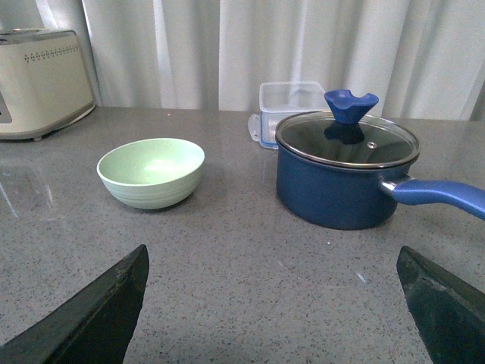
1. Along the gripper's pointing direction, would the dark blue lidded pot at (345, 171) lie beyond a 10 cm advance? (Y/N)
Y
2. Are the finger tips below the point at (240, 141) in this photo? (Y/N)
Y
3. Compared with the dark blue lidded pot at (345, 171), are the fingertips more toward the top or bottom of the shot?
bottom
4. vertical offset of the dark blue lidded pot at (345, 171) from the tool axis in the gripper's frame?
down by 7.0 cm
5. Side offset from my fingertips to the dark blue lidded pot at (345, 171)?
right by 9.5 cm
